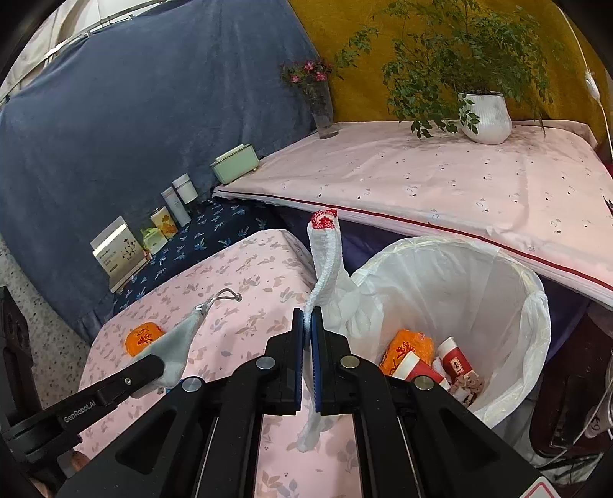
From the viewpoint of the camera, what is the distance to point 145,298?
512mm

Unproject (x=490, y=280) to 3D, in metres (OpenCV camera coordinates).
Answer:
(0.243, 0.031, 0.247)

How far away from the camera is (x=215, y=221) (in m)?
0.839

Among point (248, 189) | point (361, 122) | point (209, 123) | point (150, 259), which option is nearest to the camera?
point (248, 189)

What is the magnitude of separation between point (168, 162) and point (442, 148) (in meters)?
1.041

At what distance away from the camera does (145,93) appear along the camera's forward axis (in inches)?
25.91

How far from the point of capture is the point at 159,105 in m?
0.724

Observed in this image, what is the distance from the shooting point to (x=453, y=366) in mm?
291

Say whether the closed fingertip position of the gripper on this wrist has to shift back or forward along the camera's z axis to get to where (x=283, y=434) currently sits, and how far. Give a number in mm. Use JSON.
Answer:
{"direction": "forward", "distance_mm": 54}

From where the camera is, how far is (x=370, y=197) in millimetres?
387

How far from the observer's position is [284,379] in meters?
0.073

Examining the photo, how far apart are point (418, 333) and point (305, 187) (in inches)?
15.18

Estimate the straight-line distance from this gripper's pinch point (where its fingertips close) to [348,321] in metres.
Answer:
0.033

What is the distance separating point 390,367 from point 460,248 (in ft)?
0.678

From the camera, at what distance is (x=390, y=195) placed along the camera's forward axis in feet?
1.215

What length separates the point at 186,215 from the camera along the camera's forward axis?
977 mm

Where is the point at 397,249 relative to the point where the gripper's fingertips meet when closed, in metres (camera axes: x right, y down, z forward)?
(0.120, -0.047, 0.178)

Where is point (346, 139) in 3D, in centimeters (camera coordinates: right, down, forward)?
(15.1, -46.6, 84.9)

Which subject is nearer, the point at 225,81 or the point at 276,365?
the point at 276,365

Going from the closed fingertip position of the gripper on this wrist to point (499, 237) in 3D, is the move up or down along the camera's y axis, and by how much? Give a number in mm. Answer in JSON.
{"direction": "up", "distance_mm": 62}

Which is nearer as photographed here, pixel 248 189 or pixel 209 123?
pixel 248 189

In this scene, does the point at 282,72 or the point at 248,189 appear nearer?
the point at 248,189

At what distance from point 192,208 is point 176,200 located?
0.321 ft

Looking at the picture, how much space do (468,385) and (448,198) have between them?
0.290 m

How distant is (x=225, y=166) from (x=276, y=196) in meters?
0.435

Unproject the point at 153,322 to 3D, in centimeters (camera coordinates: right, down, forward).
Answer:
(-32.6, 13.7, 41.2)

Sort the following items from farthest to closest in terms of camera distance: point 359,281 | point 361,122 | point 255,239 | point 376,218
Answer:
point 361,122 > point 255,239 > point 376,218 > point 359,281
